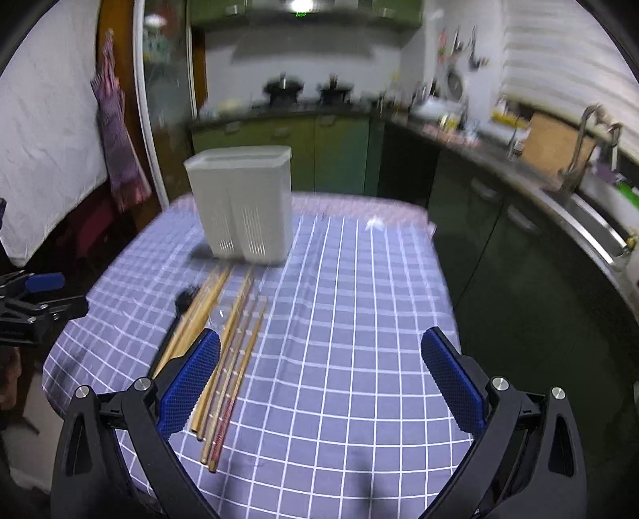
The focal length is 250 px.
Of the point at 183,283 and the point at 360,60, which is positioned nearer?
the point at 183,283

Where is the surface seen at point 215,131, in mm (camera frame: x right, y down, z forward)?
(-718, -888, 1439)

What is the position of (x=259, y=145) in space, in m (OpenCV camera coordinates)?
(-0.417, -0.799, 1.571)

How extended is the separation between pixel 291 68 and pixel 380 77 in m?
0.80

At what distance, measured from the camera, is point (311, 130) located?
1.55m

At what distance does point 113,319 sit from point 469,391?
0.42 metres

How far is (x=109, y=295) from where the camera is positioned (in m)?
0.31

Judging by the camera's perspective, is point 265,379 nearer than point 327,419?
No

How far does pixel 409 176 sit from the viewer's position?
115.6 centimetres

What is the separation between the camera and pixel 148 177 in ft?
3.48

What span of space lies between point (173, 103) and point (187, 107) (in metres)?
0.25

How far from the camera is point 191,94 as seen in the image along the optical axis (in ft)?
4.50

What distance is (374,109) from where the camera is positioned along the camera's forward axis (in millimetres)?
1563

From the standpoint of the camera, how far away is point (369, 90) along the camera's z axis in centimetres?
182.4

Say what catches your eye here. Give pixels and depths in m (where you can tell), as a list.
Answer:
- sink [592,216]
- black plastic fork [181,306]: 0.296 m
- white utensil holder [243,202]: 0.307 m
- blue checked tablecloth [359,320]: 0.293 m

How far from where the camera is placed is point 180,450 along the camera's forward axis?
159 mm

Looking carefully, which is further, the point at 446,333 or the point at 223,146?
the point at 223,146

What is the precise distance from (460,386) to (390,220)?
427 mm
